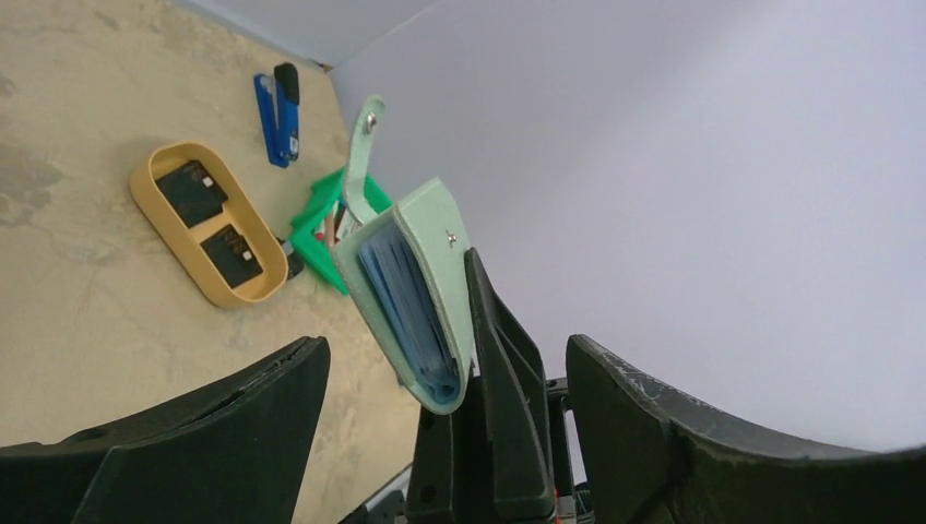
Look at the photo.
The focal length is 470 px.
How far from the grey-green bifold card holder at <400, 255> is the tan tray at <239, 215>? around 479 mm
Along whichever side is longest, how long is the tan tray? around 195 mm
